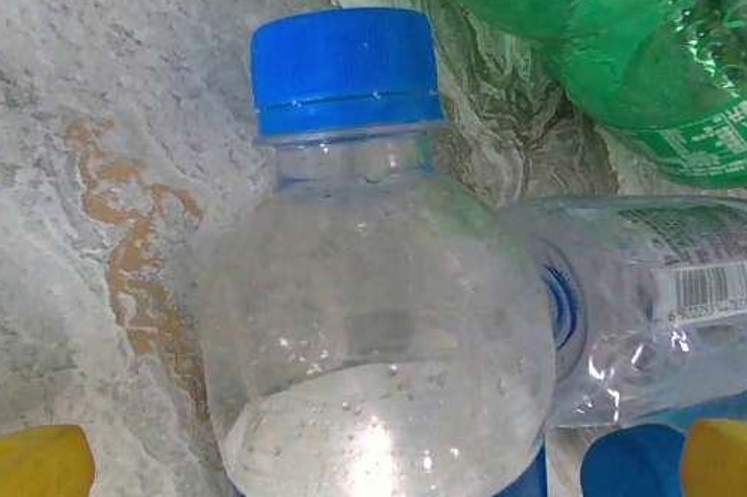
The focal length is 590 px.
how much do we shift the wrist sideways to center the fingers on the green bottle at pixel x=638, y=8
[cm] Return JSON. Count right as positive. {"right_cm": 4.4}
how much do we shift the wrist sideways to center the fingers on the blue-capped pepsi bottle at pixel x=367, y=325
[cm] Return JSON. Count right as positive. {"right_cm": -0.2}
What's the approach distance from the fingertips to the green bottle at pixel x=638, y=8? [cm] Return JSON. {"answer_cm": 3.9}
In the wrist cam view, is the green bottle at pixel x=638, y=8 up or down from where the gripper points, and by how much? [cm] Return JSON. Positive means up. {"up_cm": 6.3}
